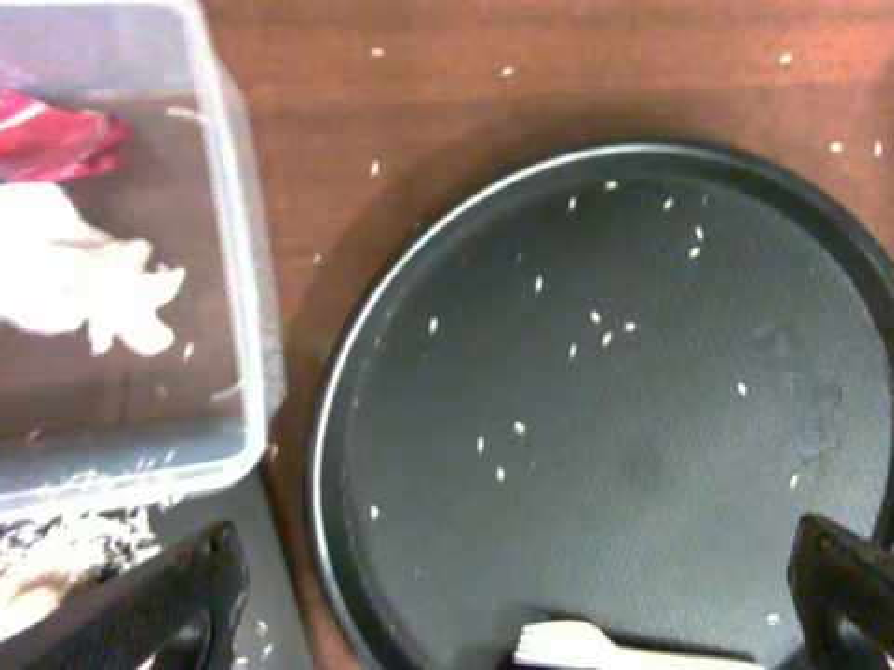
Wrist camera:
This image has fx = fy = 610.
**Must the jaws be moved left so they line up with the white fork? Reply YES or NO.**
NO.

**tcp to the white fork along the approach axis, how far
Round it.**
Around 6 in.

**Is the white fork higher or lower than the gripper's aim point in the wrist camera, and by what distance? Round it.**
9 in down.

